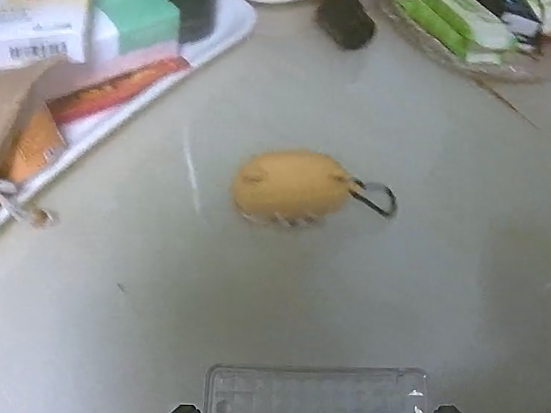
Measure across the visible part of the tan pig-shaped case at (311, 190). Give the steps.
Real span ≈ 4.1 cm
Edge pixels: (309, 150), (314, 220)
Apparent span = √((314 − 309)² + (220 − 150)²) = 70 px
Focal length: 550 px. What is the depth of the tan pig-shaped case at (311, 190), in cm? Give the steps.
Distance from the camera = focal length × real span / apparent span = 550 × 4.1 / 70 = 32.2 cm
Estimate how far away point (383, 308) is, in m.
0.328
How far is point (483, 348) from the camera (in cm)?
32.2
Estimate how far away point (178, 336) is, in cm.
30.1
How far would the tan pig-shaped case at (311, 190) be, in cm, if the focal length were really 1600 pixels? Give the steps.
Distance from the camera = focal length × real span / apparent span = 1600 × 4.1 / 70 = 93.7 cm
